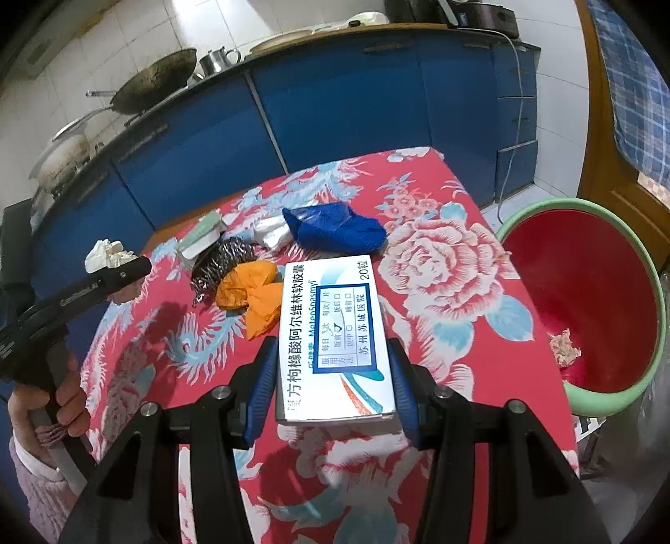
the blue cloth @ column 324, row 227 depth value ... 210 mm.
